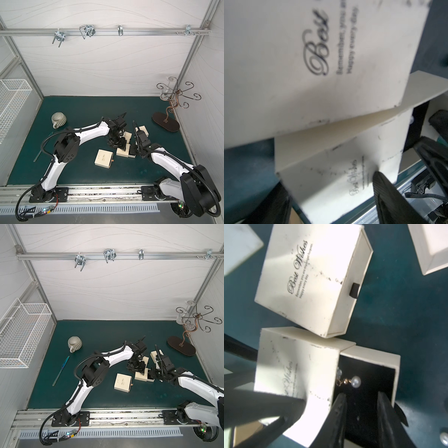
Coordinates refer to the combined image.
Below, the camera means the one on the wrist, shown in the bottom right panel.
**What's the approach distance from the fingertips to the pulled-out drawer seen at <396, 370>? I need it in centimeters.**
0.6 cm.

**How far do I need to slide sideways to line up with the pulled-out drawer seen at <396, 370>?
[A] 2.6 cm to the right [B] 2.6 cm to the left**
A

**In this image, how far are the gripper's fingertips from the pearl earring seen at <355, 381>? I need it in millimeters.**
14 mm.

